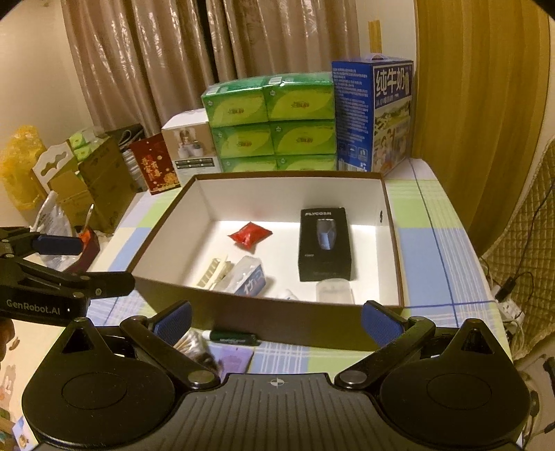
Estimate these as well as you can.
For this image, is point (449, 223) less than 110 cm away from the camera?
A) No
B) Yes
B) Yes
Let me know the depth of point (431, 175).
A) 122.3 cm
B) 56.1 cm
B) 56.1 cm
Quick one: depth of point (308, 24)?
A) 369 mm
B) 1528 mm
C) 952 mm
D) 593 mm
C) 952 mm
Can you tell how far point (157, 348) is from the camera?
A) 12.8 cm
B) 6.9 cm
B) 6.9 cm
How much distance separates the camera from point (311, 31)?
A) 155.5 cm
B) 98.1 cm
B) 98.1 cm
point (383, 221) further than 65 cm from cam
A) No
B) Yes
A) No
